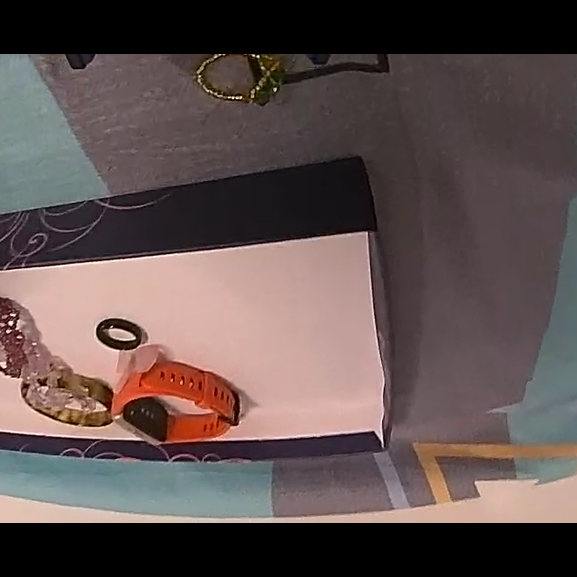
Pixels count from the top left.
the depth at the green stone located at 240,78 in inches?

6 inches.

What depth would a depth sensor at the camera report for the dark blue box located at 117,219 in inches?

7 inches.

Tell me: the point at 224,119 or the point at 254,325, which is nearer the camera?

The point at 224,119.

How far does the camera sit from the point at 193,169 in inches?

7 inches.

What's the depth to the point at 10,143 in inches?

6 inches.

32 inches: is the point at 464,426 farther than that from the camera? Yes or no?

No.

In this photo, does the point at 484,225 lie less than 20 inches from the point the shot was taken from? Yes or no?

Yes.

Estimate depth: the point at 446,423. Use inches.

14 inches.

